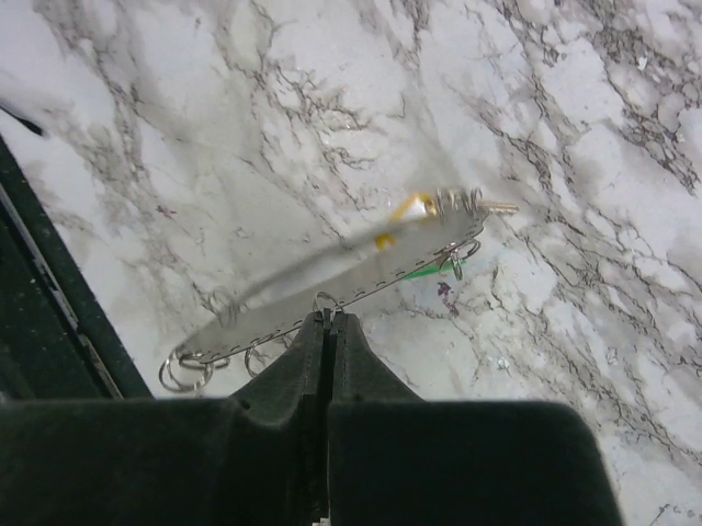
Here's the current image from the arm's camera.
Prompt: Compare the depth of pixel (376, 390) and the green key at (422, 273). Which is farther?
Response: green key at (422, 273)

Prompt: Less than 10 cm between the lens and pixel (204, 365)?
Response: No.

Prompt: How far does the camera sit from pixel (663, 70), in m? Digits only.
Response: 0.277

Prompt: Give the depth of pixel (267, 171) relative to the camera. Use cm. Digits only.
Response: 29.6

